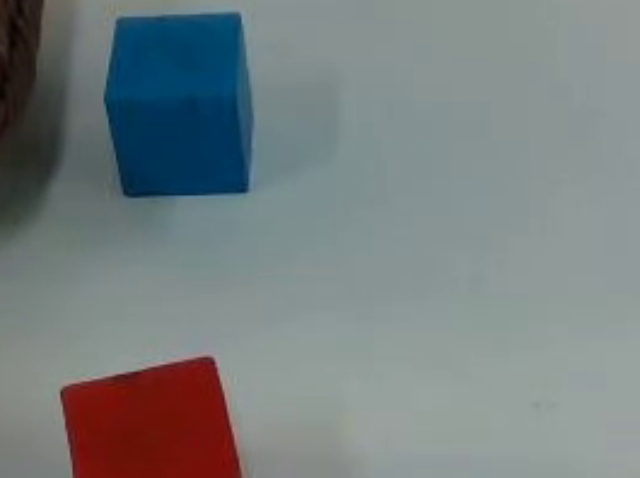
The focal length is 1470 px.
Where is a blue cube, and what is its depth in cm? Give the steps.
Location: (179, 105)
Opposite edges: (175, 16), (181, 195)
Size in pixels = sqrt((181 - 175)^2 + (195 - 16)^2) = 179 px
Actual size: about 6.7 cm
Distance from the camera = focal length * actual size / size in pixels = 1470 * 6.7 / 179 = 55.0 cm
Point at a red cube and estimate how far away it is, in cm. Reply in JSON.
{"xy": [158, 474], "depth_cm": 42.5}
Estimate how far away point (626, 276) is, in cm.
52.9
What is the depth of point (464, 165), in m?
0.574
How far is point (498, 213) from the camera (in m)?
0.555
